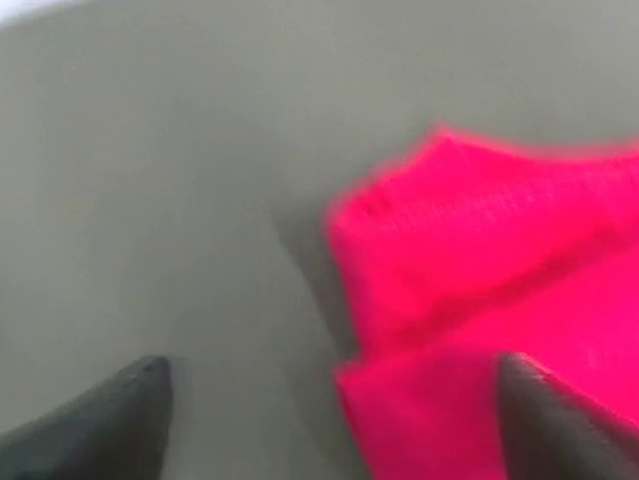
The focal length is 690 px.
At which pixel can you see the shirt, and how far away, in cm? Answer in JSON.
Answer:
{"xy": [636, 317], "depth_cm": 15.5}

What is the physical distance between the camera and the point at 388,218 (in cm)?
17.4

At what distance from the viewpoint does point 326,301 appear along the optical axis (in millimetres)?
181

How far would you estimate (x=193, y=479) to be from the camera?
0.167 metres

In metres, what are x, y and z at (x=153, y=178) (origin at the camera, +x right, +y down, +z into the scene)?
(-0.044, -0.016, 0.186)

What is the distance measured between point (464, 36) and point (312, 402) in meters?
0.114

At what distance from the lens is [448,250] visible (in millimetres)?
168

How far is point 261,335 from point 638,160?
0.380ft

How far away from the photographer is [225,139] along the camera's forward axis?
191 mm

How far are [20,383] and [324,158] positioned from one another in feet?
0.321

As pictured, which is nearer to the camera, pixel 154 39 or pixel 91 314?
pixel 91 314

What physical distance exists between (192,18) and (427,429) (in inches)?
5.11

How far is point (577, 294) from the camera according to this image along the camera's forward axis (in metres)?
0.162

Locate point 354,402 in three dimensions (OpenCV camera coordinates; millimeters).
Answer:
(8, 38, 160)

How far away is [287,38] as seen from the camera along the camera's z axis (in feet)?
0.657

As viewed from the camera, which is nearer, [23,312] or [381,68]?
[23,312]

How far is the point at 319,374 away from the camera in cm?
17.6
